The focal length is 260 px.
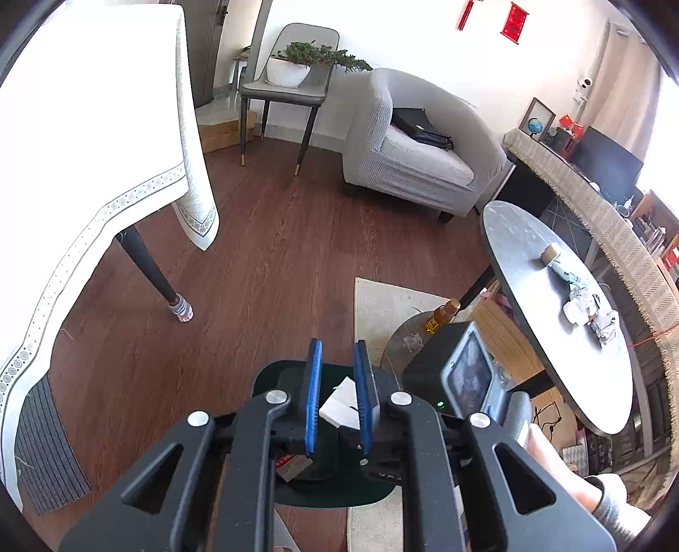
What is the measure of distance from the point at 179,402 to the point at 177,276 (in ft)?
1.311

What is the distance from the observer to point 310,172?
1318 millimetres

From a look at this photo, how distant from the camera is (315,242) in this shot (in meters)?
0.976

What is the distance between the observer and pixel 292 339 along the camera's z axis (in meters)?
0.706

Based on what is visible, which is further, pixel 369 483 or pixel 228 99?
pixel 228 99

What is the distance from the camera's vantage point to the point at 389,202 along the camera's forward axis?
4.356 ft

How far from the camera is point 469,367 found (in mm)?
152

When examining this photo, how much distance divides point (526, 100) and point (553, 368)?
6.305ft

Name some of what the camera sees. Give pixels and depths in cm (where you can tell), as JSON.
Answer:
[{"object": "round grey table", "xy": [526, 246], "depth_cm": 33.1}, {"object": "grey armchair", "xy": [420, 157], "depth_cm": 99.2}, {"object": "white patterned cloth", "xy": [85, 140]}, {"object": "white box", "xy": [342, 404]}, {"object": "red-labelled wrapper", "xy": [293, 465], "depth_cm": 45.6}]

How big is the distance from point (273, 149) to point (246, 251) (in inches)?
35.40

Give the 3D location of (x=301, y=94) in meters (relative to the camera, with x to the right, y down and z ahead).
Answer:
(-0.158, -0.836, 0.945)

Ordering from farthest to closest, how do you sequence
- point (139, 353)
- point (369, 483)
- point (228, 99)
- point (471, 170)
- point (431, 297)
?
point (228, 99)
point (471, 170)
point (431, 297)
point (139, 353)
point (369, 483)

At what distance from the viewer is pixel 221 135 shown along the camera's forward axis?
1239 millimetres

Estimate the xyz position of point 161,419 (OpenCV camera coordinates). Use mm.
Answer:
(-423, 333, 458)

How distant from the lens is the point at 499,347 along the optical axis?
15.01 inches

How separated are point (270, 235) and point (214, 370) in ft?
1.759

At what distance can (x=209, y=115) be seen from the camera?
5.496ft

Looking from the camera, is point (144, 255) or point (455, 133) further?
point (455, 133)
